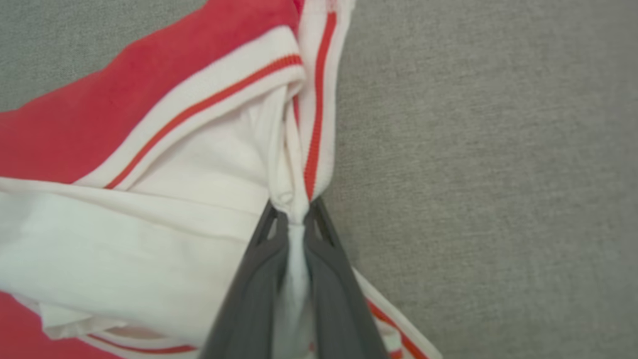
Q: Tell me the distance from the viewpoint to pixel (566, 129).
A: Somewhere near 5.3 inches.
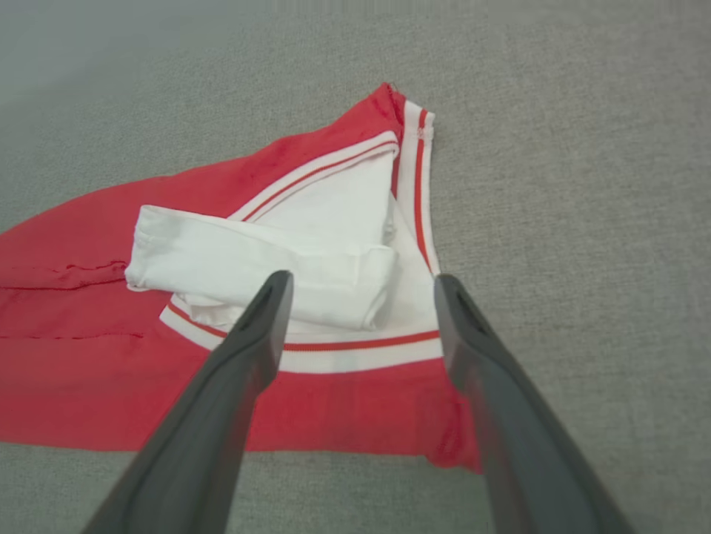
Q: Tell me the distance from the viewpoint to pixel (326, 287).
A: Somewhere near 6.2 inches.
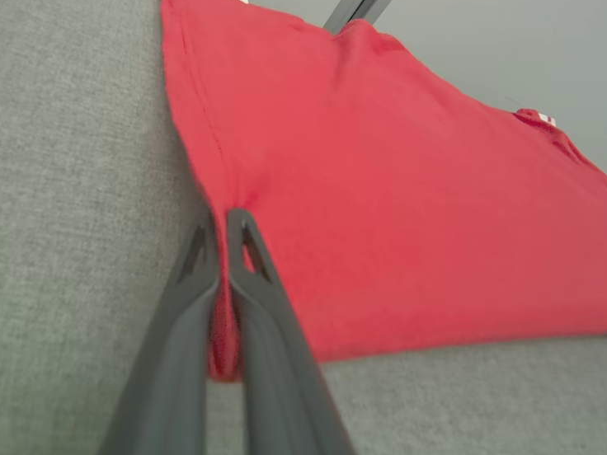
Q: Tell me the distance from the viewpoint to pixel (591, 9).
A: Somewhere near 23.8 inches.
